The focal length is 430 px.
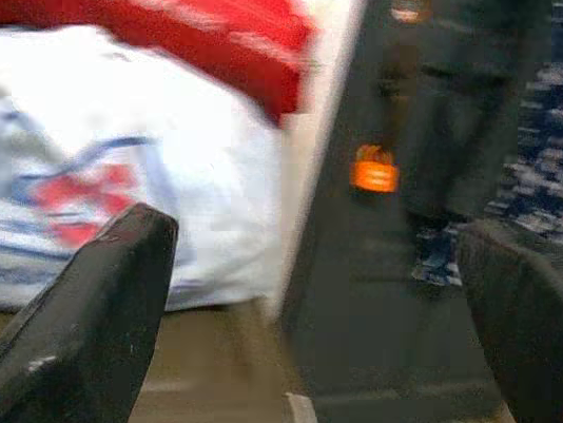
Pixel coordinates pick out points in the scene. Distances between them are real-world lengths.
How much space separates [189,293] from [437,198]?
598 mm

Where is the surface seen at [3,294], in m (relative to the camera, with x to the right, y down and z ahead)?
(-0.209, 0.063, 0.323)

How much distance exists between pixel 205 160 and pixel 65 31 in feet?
0.576

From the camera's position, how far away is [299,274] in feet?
2.784

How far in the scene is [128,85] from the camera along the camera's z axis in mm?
344

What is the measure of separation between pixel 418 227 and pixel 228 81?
23.69 inches

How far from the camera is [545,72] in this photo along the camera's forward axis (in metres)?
0.794

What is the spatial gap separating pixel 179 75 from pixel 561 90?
30.10 inches

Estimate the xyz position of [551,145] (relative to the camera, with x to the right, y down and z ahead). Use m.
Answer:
(0.547, -0.134, 0.862)

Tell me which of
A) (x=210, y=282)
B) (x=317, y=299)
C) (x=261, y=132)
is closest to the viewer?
(x=210, y=282)

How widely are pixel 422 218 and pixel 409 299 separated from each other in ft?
0.687

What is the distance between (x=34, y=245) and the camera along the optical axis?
1.033ft

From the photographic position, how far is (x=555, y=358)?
67mm

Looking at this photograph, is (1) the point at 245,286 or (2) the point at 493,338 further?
(1) the point at 245,286

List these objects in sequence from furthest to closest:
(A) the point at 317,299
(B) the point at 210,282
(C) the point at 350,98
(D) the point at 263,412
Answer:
(A) the point at 317,299
(C) the point at 350,98
(B) the point at 210,282
(D) the point at 263,412

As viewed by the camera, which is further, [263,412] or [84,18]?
[84,18]

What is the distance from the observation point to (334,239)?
845 millimetres

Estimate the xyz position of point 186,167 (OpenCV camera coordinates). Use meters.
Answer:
(-0.078, -0.036, 0.354)

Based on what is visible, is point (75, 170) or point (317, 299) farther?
point (317, 299)

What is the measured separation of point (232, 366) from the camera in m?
0.327

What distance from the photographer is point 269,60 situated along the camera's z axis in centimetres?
41.2

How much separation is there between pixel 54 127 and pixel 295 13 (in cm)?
25.8

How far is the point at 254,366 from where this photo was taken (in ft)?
1.052
